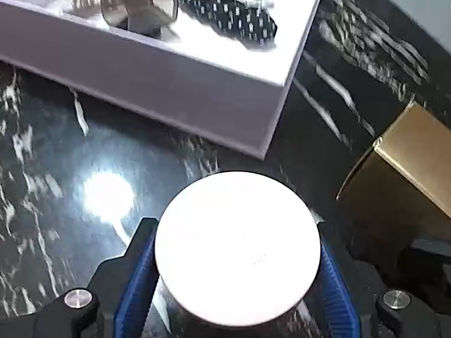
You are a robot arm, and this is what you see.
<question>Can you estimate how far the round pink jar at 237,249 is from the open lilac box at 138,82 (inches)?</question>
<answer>5.4 inches</answer>
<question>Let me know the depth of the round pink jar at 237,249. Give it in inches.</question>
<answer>4.1 inches</answer>
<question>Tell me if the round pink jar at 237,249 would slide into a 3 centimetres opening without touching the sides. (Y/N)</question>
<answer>N</answer>
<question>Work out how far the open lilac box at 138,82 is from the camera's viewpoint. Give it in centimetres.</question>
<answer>21.0 centimetres</answer>
